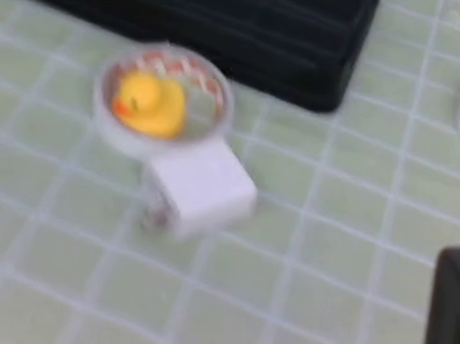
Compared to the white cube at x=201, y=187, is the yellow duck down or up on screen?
up
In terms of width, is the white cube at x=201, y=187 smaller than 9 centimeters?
yes
